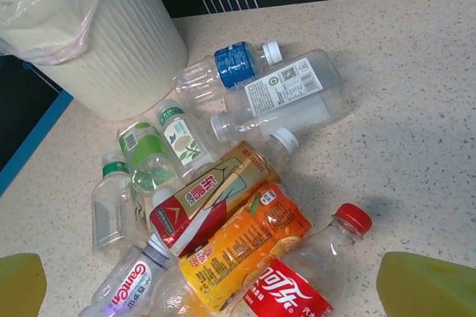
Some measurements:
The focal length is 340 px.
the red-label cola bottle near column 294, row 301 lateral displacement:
2.6 in to the right
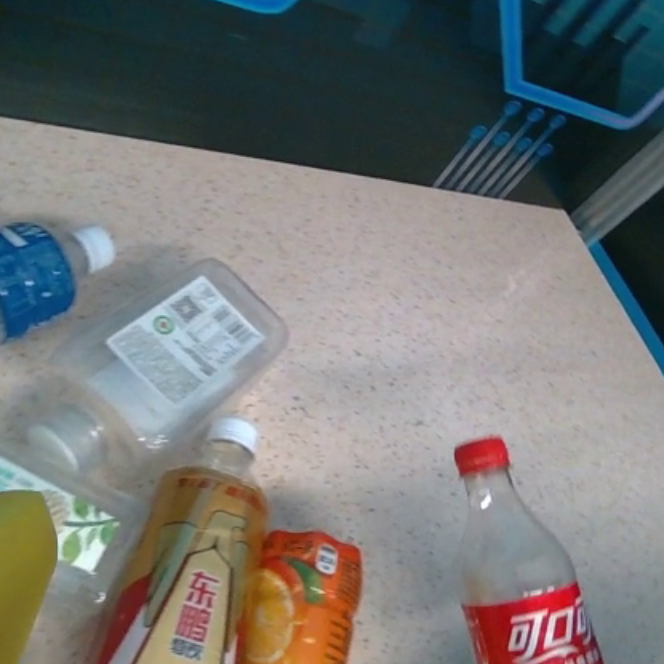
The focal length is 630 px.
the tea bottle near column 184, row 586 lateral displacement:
3.2 in to the left
